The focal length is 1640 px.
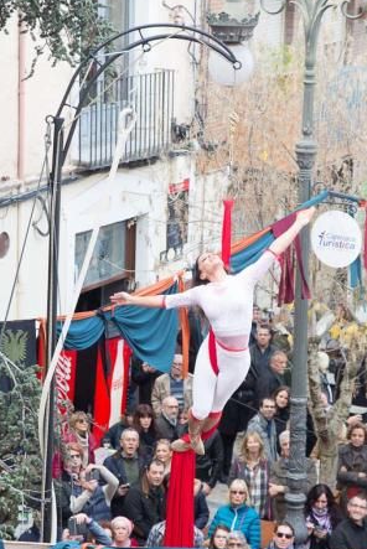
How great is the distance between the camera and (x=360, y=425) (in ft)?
49.7

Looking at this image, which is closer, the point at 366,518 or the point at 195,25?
the point at 366,518

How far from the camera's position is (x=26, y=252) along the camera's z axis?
18.6m

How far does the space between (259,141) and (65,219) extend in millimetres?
2487

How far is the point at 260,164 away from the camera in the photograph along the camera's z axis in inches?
754

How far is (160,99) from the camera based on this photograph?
68.1 feet

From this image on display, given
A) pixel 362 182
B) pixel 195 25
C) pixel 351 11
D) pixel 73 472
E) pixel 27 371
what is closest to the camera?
pixel 27 371

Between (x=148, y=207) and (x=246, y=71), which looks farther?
(x=148, y=207)

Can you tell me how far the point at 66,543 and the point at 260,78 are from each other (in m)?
11.1

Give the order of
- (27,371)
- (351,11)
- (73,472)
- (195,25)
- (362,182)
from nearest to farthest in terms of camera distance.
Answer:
(27,371) < (73,472) < (362,182) < (195,25) < (351,11)

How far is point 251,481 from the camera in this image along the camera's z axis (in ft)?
47.7

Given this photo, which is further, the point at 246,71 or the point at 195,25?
the point at 195,25

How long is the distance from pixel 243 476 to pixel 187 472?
465 cm

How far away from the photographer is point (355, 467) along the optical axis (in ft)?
48.3

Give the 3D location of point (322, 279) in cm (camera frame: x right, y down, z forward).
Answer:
(150, 5, 1753)

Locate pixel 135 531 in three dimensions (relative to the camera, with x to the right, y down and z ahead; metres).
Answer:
(-0.40, 2.17, 13.82)

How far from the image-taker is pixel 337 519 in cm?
1388

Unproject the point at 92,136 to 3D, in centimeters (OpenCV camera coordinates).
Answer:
(-108, -163, 1945)

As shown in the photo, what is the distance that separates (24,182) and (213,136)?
9.89 ft

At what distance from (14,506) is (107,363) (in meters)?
5.22

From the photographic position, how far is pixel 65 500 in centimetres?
1247

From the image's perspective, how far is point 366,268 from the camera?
1589 centimetres

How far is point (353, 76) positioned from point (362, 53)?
4.68 feet
